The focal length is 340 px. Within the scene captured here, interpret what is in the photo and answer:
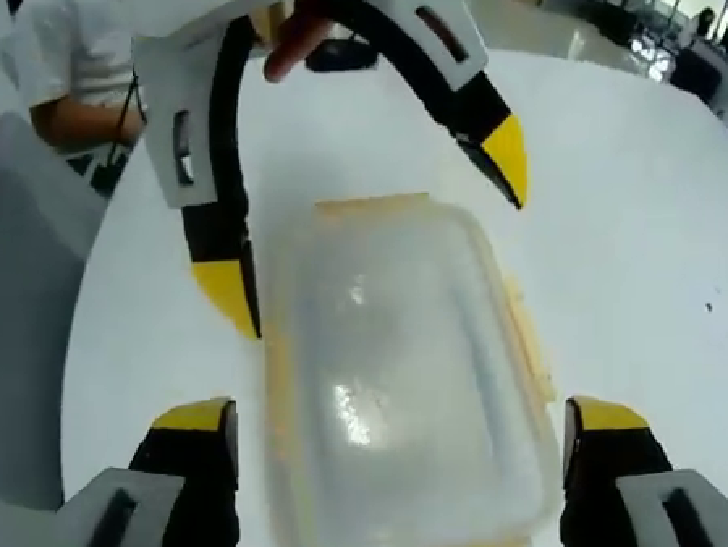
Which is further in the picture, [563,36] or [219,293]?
[563,36]

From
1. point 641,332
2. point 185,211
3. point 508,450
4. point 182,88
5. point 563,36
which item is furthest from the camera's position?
point 563,36

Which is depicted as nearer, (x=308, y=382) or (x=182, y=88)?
(x=182, y=88)

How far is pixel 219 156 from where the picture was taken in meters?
0.104

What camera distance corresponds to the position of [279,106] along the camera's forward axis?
0.361 meters

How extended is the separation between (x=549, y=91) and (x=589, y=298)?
0.339m

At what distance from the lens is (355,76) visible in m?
0.394

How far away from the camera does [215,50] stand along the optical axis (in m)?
0.080

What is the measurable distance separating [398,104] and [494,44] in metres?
2.612

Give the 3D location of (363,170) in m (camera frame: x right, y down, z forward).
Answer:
(-0.002, -0.092, 0.298)

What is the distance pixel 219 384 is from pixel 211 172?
0.153 m

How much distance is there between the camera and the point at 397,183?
0.949 ft

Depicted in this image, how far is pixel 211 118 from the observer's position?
0.309 feet

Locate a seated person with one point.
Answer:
(76,70)

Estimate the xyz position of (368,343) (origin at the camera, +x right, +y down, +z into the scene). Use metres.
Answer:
(0.002, 0.045, 0.218)

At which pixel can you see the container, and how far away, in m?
(400, 385), 0.203 m

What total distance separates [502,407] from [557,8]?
4.795 meters

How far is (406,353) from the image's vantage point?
0.213 m

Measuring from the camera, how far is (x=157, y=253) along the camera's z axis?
0.257 meters
